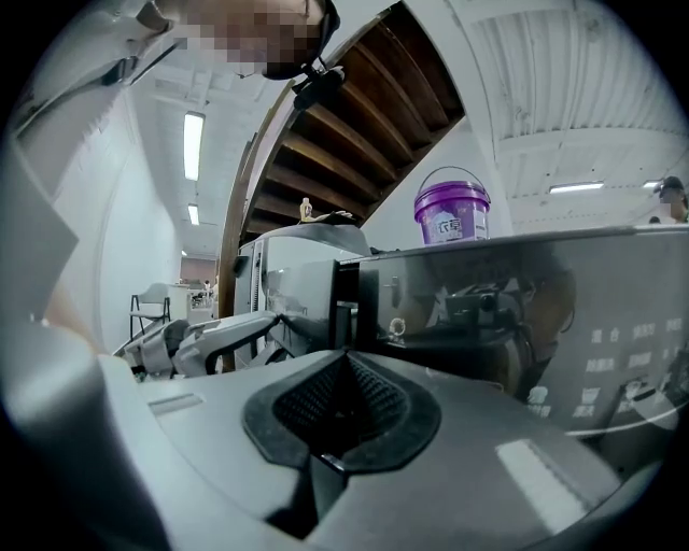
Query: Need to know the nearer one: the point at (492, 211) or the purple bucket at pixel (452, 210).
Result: the purple bucket at pixel (452, 210)
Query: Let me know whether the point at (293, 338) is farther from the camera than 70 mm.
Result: yes
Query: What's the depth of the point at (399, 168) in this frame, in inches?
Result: 62.2 in
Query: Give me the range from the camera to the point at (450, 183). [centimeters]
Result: 25.6 cm
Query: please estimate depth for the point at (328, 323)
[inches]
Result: 4.1 in
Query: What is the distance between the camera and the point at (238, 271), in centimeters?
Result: 72.3 cm
